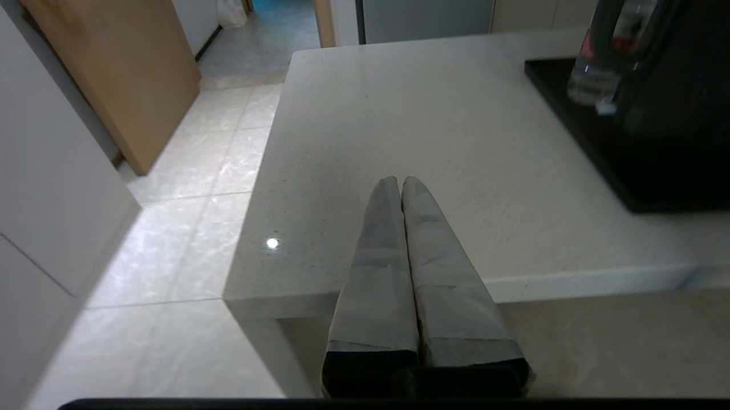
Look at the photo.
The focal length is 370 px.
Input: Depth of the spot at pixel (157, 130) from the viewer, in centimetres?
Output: approximately 211.3 centimetres
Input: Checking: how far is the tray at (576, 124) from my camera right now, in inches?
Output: approximately 18.8 inches
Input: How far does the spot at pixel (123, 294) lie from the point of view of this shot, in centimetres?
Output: approximately 137.4 centimetres
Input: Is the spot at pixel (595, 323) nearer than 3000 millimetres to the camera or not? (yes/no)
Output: yes
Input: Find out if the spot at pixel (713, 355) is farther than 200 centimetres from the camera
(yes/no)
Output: no
